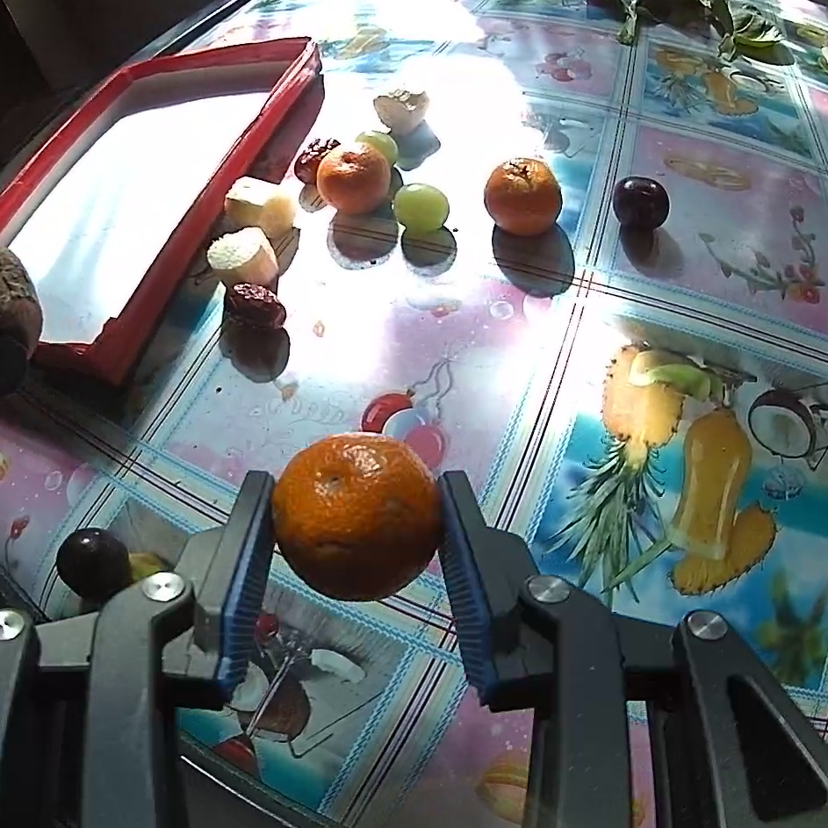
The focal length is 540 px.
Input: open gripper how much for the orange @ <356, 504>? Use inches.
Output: ~1.4 in
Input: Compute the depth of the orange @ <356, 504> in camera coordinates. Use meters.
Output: ~0.100 m
